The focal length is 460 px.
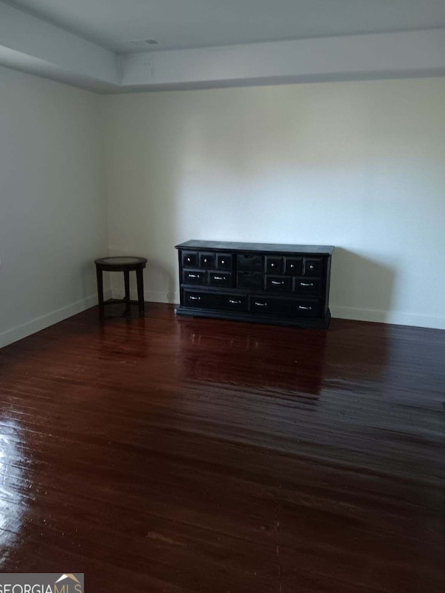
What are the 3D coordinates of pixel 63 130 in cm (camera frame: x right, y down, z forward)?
(-161, -169, 470)

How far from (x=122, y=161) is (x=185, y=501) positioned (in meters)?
4.20

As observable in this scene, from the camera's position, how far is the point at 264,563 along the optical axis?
73.5 inches

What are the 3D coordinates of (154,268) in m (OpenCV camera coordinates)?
(-0.82, -0.34, 5.57)

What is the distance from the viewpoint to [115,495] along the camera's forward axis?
225 centimetres

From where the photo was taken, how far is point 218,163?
16.7ft

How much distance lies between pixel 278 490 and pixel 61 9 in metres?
3.50

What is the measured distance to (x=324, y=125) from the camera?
4656 mm

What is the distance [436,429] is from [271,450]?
106 cm

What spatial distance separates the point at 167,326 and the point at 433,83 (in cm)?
342

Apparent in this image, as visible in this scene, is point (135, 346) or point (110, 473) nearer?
point (110, 473)

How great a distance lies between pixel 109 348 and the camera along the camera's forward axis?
413cm

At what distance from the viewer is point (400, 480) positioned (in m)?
2.37

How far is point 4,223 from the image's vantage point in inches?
158

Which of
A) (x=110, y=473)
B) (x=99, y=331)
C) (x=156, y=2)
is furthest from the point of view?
(x=99, y=331)

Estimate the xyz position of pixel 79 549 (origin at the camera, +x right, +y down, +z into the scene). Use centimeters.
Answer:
(-60, 106, 193)

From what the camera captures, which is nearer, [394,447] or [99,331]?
[394,447]

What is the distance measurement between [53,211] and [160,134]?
1.50 meters

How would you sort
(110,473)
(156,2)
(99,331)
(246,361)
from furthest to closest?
(99,331) > (246,361) > (156,2) > (110,473)

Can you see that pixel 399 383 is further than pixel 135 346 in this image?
No

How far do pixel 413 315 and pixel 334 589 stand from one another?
3.50m

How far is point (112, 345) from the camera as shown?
13.8ft

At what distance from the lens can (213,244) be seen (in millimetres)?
5025
